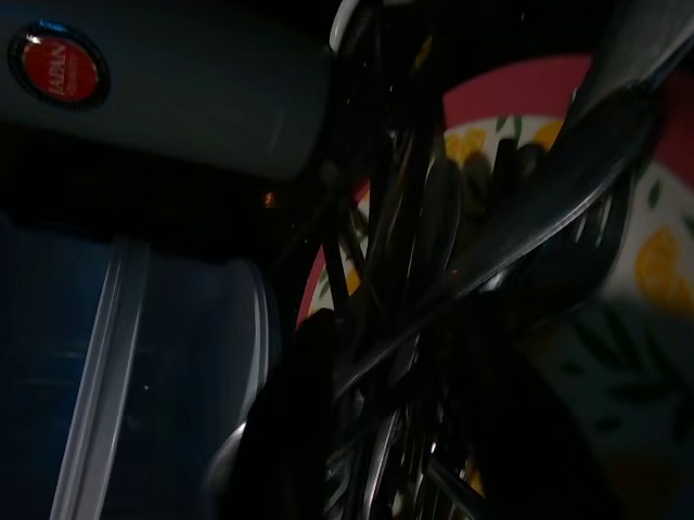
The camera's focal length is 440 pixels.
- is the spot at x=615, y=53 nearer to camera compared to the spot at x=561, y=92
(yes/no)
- Yes.
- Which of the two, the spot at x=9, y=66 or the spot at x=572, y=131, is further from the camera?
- The spot at x=9, y=66.
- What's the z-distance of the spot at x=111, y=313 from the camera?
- 26.1 centimeters.
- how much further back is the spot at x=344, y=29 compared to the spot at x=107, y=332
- 5.3 centimeters.
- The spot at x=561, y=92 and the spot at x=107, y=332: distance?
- 25.6 centimeters.
